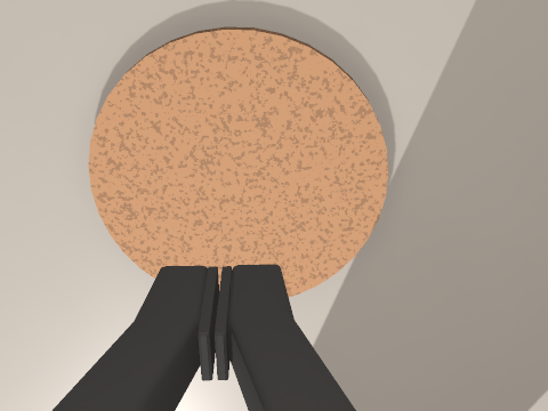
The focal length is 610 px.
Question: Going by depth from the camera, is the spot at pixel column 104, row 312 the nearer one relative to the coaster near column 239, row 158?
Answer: Nope.

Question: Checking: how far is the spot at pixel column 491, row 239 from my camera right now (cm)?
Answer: 20.5

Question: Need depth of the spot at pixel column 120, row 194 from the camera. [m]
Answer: 0.193

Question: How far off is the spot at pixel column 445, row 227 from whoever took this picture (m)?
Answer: 0.203

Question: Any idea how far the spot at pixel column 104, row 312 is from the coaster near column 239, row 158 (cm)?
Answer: 7.8

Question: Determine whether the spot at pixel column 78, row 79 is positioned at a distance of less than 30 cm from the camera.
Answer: Yep.

